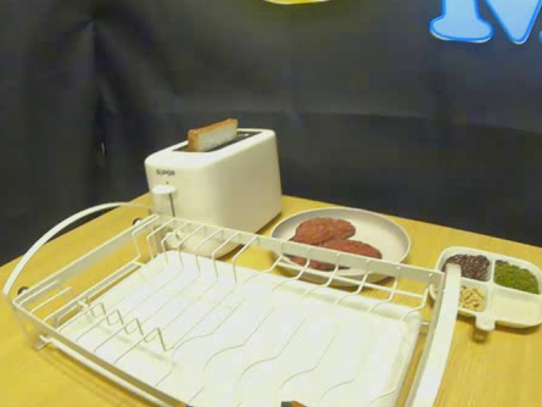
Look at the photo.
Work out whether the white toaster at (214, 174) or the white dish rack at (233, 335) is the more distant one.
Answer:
white toaster
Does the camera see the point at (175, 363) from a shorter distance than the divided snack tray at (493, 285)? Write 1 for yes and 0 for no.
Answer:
1
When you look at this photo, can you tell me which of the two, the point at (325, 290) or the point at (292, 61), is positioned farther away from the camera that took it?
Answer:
point at (292, 61)
